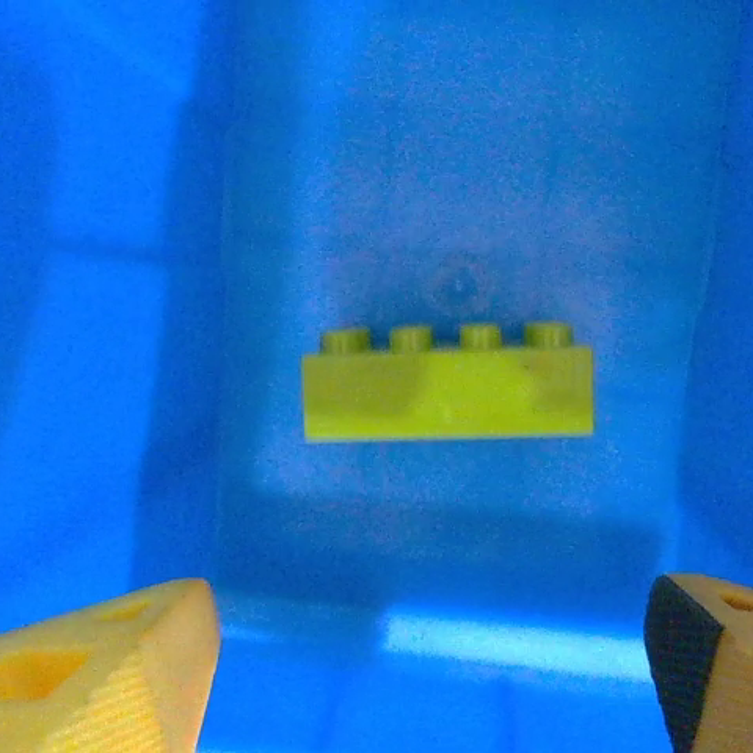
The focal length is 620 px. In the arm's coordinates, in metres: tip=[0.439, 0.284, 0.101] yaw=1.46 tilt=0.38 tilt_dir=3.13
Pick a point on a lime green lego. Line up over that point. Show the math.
Lime green lego: pixel (447, 385)
Spot straight below the gripper: (441, 483)
Offset right in the picture ≈ 0.002 m
Offset up in the picture ≈ 0.029 m
Picture right, in the arm's axes = (cos(yaw), sin(yaw)) = (cos(1.46), sin(1.46)) = (0.111, 0.994)
Picture up, in the arm's axes = (-sin(yaw), cos(yaw)) = (-0.994, 0.111)
Move = offset right · picture right + offset up · picture up = 0.002 · (0.111, 0.994) + 0.029 · (-0.994, 0.111) = (-0.029, 0.005) m
Goal = tip + move = (0.439, 0.284) + (-0.029, 0.005) = (0.410, 0.289) m
Length of the move = √((-0.029)² + 0.005²) = 0.029 m
Already lined up (within 0.02 m)? 0.029 ≥ 0.02, so no
